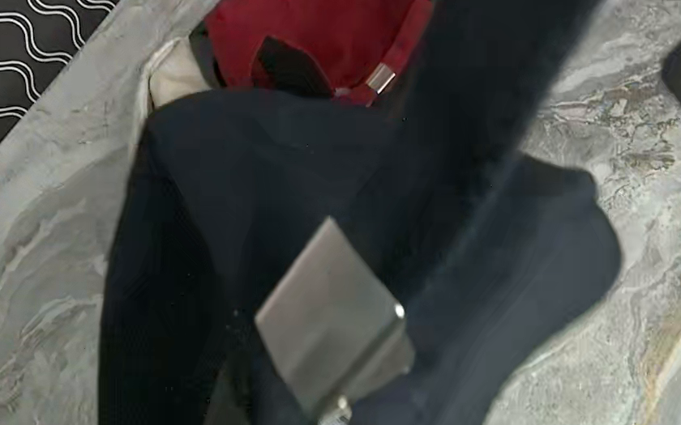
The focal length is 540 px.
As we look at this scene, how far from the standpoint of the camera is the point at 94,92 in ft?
1.88

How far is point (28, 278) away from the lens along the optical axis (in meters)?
0.53

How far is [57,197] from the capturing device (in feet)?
1.79

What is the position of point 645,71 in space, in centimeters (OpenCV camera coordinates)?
(23.6, -10.8, 44.9)

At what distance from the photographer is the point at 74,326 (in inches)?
19.81

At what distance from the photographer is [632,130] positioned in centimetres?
44.1

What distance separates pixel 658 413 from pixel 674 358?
0.03 m

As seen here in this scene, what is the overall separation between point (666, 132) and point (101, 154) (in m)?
0.50

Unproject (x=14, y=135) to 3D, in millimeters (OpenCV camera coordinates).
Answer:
(-377, -81, 582)

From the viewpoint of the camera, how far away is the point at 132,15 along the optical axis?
0.59 metres

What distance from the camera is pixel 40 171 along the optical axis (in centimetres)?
56.0

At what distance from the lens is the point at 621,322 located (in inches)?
16.30
